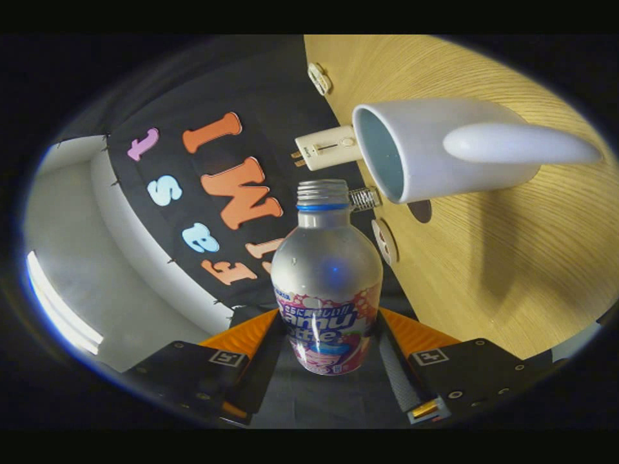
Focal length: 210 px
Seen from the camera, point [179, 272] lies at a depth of fifty-five inches.
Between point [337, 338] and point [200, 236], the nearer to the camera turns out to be point [337, 338].
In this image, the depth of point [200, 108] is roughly twenty-six inches.
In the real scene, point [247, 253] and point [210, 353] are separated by forty-six inches, point to point.
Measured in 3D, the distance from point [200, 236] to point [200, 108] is thirty-one inches.
